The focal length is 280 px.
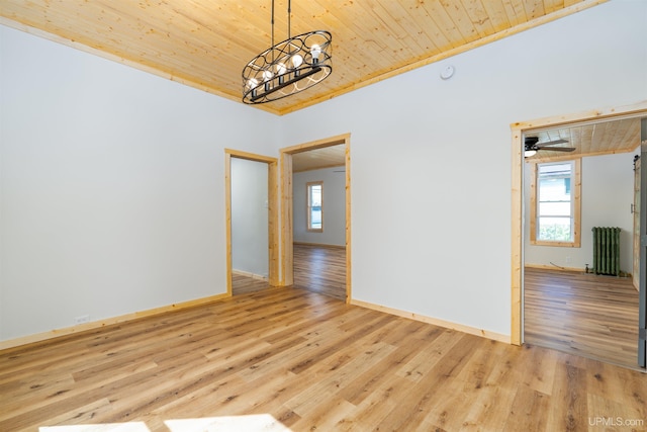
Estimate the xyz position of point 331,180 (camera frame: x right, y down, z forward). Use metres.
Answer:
(0.27, -1.25, 10.05)

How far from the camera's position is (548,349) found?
2602mm

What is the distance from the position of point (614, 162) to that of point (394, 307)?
5789mm

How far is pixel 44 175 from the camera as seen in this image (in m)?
2.82

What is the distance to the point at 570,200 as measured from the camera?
618cm

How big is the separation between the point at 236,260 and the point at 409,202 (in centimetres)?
391

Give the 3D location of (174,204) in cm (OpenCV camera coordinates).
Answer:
(-194, -14, 370)

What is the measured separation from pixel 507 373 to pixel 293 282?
3506 millimetres

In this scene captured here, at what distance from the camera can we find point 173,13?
100 inches

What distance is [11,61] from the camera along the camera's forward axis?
264 centimetres

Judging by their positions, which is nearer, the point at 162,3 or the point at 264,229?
the point at 162,3

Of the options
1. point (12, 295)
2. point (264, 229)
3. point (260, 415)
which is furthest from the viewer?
point (264, 229)

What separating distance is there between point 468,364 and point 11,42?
4.98 meters

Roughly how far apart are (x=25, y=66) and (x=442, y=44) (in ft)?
13.5

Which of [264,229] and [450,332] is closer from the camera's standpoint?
[450,332]

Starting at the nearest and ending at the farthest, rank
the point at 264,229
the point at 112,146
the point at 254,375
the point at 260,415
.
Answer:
the point at 260,415 < the point at 254,375 < the point at 112,146 < the point at 264,229

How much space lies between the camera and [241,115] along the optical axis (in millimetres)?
4422

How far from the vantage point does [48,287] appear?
9.25ft

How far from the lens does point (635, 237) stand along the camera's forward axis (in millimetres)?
5055

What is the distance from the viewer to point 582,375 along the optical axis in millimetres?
2168

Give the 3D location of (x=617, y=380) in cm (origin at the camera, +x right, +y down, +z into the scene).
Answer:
(216, 121, 209)

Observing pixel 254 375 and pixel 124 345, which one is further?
pixel 124 345

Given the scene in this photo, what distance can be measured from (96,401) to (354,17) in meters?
3.61
